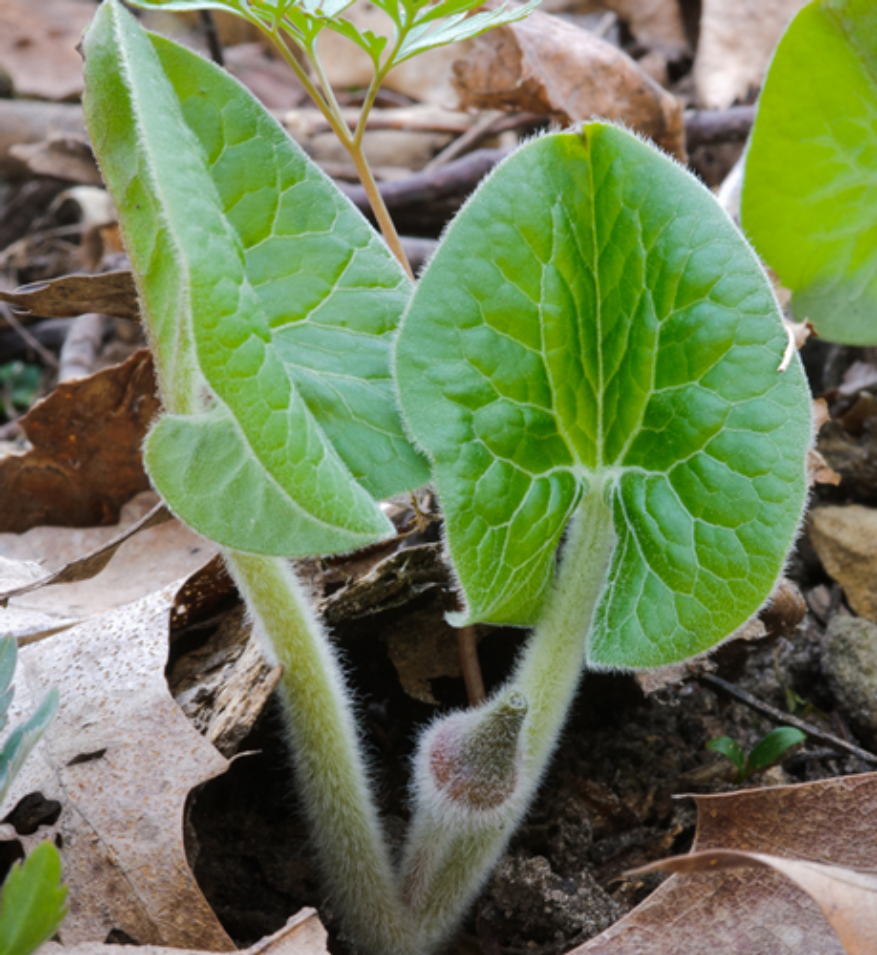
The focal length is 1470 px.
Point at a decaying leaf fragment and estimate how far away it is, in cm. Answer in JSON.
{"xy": [566, 79], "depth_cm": 33.0}
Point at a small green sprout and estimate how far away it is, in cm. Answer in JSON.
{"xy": [759, 751], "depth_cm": 21.6}
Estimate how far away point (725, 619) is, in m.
0.18
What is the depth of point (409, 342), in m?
0.18
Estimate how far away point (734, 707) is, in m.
0.23
